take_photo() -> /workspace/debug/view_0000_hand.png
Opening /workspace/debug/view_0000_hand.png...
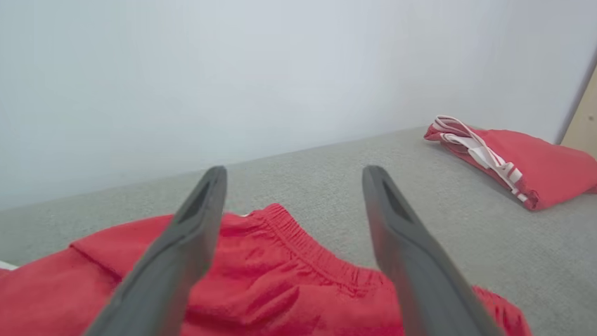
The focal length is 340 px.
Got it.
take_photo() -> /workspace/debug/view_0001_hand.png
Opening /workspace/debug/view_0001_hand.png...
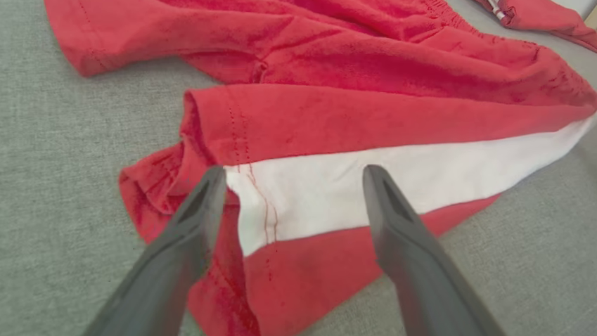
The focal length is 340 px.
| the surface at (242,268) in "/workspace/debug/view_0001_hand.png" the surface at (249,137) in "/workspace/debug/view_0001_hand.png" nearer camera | the surface at (242,268) in "/workspace/debug/view_0001_hand.png" |
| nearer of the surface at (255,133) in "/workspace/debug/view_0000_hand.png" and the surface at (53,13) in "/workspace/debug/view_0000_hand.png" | the surface at (53,13) in "/workspace/debug/view_0000_hand.png" |
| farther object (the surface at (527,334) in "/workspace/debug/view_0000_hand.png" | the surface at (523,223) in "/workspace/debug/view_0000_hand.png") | the surface at (523,223) in "/workspace/debug/view_0000_hand.png" |
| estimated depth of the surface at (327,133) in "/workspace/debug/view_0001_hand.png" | 16.8 cm |
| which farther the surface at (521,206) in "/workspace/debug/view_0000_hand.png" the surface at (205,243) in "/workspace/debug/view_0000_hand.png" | the surface at (521,206) in "/workspace/debug/view_0000_hand.png" |
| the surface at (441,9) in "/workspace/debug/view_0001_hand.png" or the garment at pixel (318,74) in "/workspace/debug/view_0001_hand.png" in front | the garment at pixel (318,74) in "/workspace/debug/view_0001_hand.png" |
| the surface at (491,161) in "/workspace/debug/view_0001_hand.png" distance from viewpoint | 20.5 cm |
